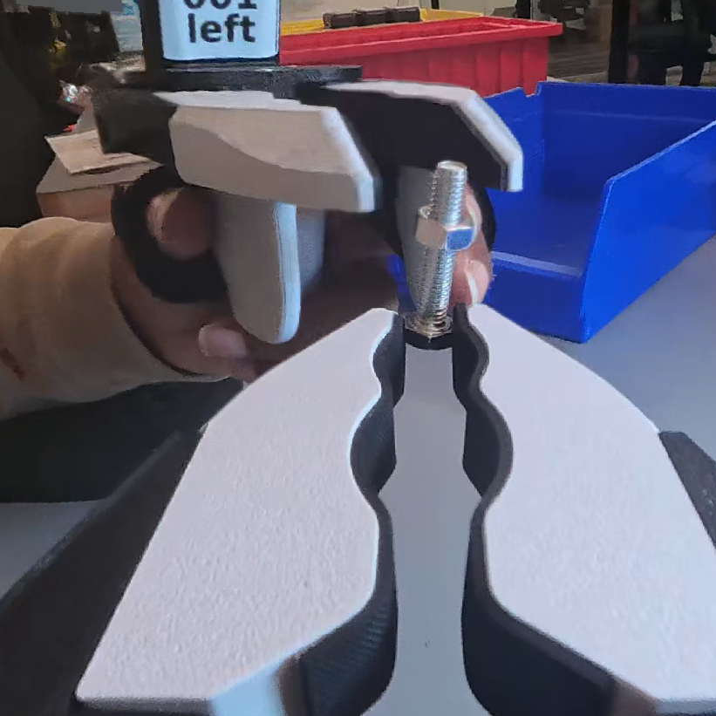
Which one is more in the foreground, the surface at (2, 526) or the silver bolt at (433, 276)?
It's the silver bolt at (433, 276).
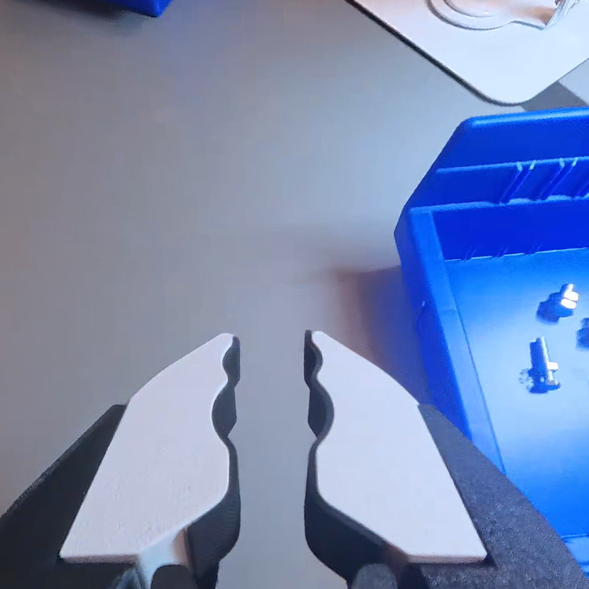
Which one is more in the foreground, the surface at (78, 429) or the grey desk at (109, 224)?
It's the surface at (78, 429).
